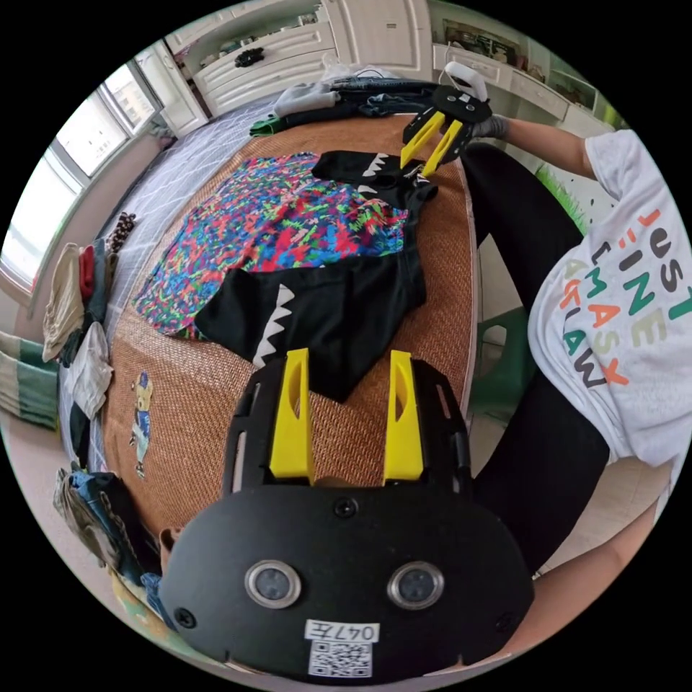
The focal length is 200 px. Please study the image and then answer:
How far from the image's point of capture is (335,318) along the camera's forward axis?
0.295 metres

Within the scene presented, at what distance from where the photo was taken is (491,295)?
1087 mm

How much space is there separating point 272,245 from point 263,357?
24.3 centimetres

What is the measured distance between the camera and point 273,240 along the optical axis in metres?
0.371

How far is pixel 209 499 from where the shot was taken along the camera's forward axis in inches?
10.07

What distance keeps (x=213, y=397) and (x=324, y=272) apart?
0.963 ft

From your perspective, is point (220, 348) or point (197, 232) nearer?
point (220, 348)

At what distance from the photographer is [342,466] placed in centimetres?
25.9

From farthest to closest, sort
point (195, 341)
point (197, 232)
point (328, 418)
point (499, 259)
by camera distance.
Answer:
point (499, 259) > point (197, 232) > point (195, 341) > point (328, 418)

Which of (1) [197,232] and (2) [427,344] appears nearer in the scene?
(2) [427,344]

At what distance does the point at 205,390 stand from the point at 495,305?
1.461 metres

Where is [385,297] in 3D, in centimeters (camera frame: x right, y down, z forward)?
(5.6, -8.3, 29.9)

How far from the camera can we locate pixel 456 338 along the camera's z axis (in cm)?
29.9

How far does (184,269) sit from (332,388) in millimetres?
522

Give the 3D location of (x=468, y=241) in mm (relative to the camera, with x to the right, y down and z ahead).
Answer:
(258, -236, 351)

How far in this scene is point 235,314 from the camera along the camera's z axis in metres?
0.310

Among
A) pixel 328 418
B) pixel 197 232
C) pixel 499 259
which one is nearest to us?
pixel 328 418

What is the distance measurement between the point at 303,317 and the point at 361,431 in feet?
0.625

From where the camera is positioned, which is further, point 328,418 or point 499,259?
point 499,259

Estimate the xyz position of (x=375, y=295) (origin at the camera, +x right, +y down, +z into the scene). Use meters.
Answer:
(0.042, -0.086, 0.303)

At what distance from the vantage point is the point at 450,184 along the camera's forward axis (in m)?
0.395

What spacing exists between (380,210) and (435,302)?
0.690 feet

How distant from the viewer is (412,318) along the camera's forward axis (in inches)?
11.96
